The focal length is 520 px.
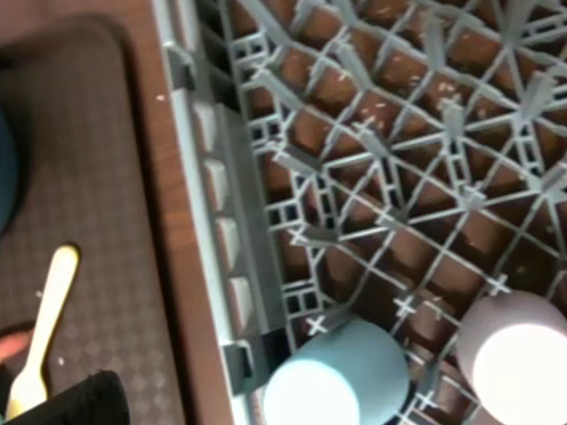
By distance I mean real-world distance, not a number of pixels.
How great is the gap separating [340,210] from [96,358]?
24.2cm

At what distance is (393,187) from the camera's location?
36.6 centimetres

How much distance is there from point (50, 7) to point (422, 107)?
0.349 meters

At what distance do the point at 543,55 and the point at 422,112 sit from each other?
0.091 metres

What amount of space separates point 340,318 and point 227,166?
12.9cm

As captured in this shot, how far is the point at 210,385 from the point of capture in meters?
0.418

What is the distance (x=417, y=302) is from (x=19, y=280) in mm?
344

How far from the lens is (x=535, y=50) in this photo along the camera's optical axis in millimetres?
343

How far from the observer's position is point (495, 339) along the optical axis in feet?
0.816

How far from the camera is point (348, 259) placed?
1.244 feet

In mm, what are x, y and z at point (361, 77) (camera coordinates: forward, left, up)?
(377, -58, 99)

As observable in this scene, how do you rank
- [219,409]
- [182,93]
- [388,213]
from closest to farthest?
[182,93] → [388,213] → [219,409]

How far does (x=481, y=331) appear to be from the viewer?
27.1 centimetres

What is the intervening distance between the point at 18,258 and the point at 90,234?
74 millimetres

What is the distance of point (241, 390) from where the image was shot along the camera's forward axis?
308mm

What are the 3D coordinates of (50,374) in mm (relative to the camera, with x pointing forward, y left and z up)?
(466, 193, -137)

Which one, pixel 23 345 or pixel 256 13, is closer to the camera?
pixel 256 13

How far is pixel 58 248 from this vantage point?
47.4 centimetres

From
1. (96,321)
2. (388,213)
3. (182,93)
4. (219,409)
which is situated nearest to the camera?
(182,93)

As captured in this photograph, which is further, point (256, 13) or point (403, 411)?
point (256, 13)

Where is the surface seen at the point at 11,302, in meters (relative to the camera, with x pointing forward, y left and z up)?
(0.485, 0.231, -0.079)

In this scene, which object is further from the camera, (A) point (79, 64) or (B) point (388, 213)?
(A) point (79, 64)

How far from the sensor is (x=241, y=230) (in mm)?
358
